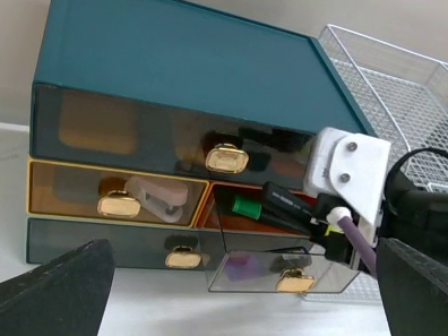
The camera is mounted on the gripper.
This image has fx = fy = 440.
Query: Is the teal drawer box located at column 154, row 83 too wide to fit between the fingers when they open to 60 cm? Write 1 for yes and 0 for no.
Result: 0
Query: Without touching the camera, which way should the teal drawer box located at column 154, row 83 be moved sideways so that it's centred horizontally in the frame?
Result: right
